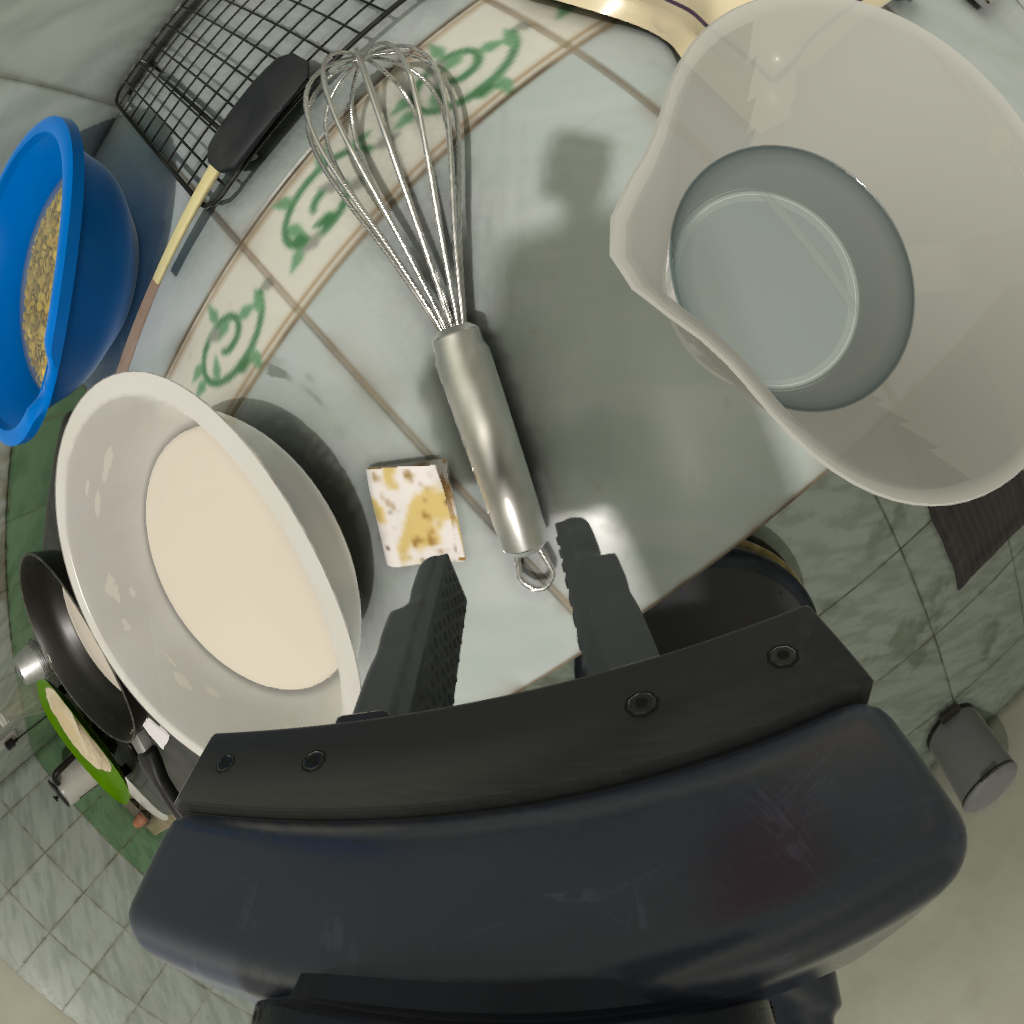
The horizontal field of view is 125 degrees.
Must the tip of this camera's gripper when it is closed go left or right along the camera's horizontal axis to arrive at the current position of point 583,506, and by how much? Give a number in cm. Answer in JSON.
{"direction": "right", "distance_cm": 3.5}

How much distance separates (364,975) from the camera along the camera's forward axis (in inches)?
1.13

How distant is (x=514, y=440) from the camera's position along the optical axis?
198 millimetres

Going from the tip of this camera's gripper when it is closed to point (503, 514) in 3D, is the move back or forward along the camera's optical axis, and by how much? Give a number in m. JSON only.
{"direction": "forward", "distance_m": 0.049}

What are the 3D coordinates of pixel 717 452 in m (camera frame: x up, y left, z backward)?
(0.027, -0.095, -0.201)

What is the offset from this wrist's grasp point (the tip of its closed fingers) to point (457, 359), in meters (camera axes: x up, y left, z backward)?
(0.078, 0.021, -0.025)

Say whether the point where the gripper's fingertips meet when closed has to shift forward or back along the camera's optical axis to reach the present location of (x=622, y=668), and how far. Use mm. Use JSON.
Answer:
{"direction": "back", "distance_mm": 91}

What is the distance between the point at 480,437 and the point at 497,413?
0.040 feet

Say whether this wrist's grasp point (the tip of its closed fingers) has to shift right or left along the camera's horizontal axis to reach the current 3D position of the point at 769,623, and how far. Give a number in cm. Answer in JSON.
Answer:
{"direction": "right", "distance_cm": 3.9}

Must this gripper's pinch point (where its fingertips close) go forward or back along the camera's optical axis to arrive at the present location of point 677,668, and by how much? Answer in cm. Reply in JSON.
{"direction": "back", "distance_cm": 9.5}

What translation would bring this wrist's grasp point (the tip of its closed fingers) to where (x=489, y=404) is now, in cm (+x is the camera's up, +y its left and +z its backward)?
(6.1, 0.8, -3.2)

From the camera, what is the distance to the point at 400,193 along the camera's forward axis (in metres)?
0.190

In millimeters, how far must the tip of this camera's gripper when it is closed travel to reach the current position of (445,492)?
86

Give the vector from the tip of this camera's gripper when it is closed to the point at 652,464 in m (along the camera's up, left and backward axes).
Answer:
(0.039, -0.066, -0.054)

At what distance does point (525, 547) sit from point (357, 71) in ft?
0.808

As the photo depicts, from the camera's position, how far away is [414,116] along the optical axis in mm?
172

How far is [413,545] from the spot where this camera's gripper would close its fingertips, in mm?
101

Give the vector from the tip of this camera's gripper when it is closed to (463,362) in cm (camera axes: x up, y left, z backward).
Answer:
(7.7, 1.8, -2.5)

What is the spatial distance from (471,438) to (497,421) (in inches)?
0.51

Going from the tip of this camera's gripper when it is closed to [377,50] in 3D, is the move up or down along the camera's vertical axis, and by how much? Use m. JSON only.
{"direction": "up", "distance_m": 0.225}
